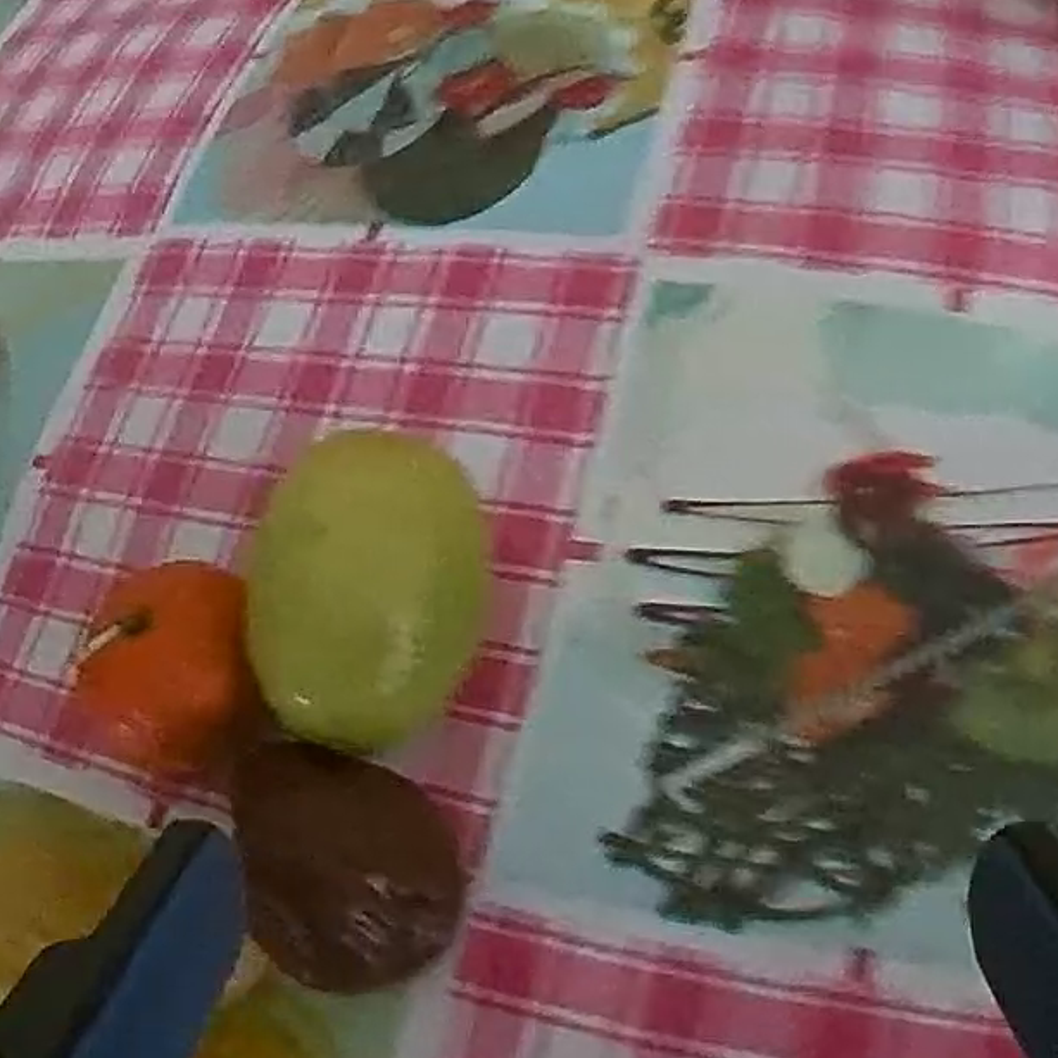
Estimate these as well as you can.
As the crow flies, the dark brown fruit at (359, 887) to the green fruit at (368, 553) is 48 mm.
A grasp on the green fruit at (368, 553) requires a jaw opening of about 36 mm.
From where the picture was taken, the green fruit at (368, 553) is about 151 mm away.
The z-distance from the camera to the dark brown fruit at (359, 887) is 137 mm.
